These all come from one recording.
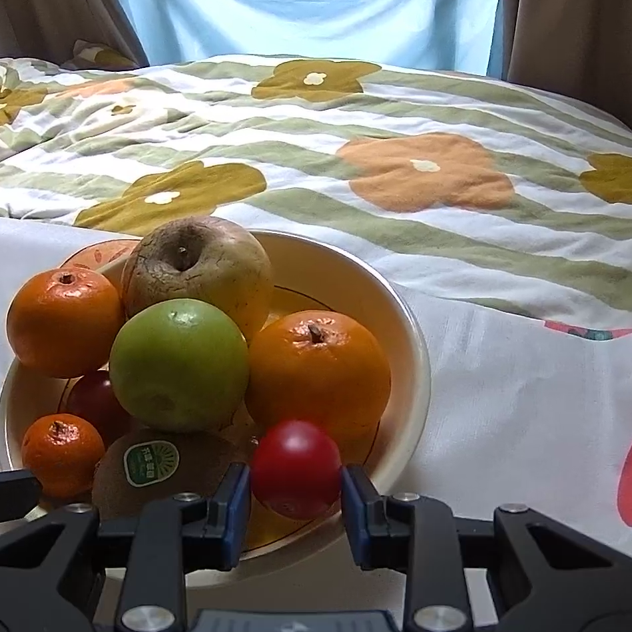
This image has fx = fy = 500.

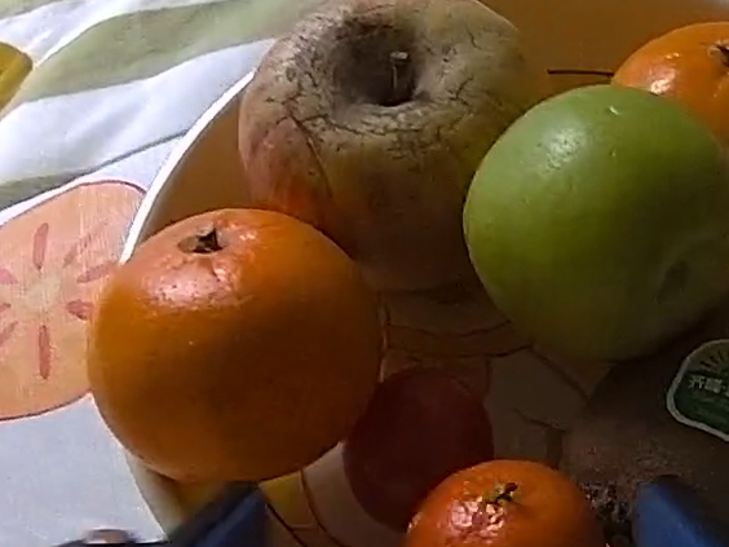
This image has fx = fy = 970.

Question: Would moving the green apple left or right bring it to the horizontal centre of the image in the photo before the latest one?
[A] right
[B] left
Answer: A

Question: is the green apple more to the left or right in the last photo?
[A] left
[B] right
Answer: B

